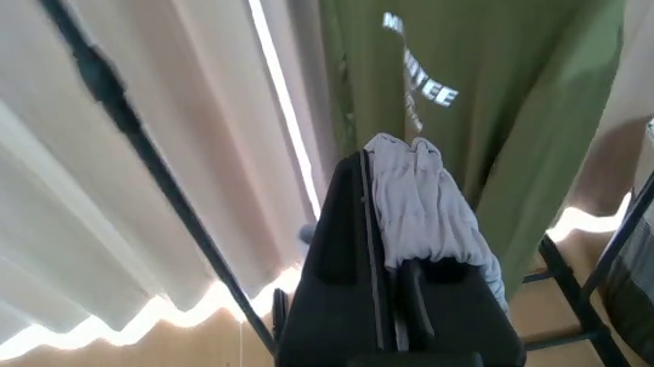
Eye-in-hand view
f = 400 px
I'd like the distance from the camera to the spot at (197, 187). Report lengths in m. Leave out the unit. 0.753
How distant is the spot at (77, 114) from the spot at (559, 235) (m)? Leave out the unit. 1.119
Estimate the distance from the camera to the spot at (626, 225). Report lengths in m. Leave out the unit. 0.702
